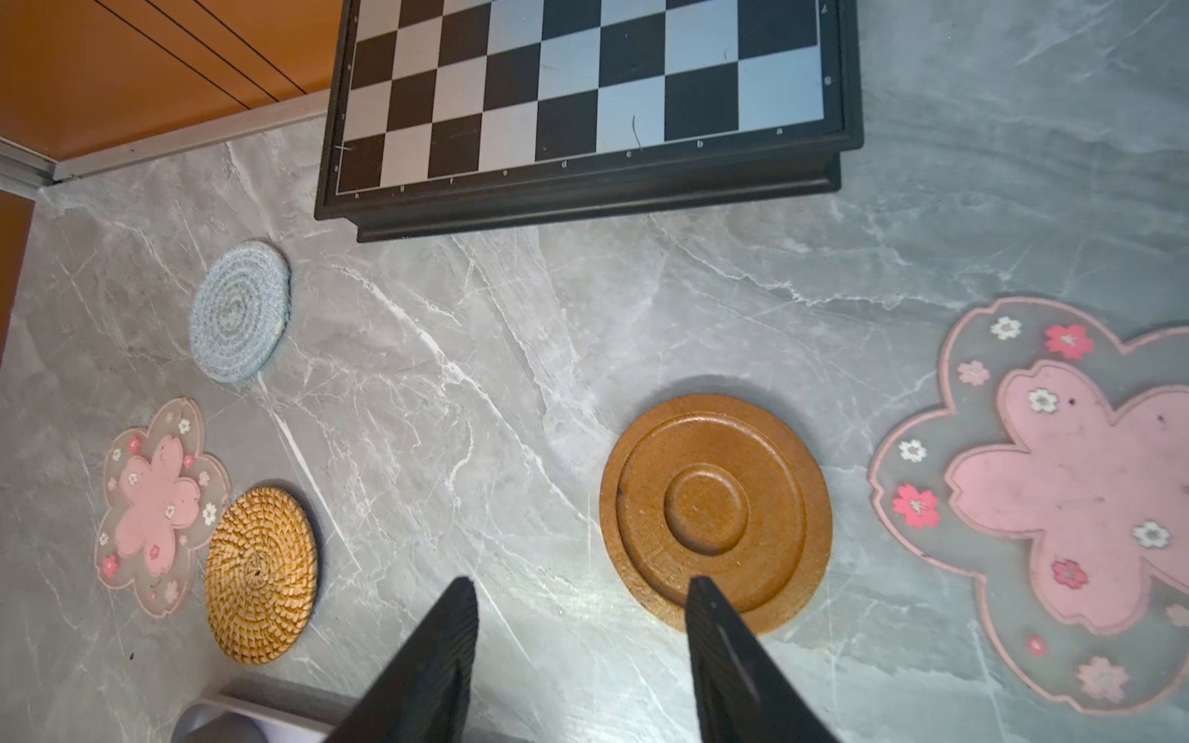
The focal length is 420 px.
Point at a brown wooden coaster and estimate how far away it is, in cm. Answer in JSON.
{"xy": [712, 496], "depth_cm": 21.2}
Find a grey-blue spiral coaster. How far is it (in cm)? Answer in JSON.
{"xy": [241, 303], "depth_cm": 33.3}
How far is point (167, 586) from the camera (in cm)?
32.0
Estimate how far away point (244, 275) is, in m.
0.336
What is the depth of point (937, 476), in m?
0.188
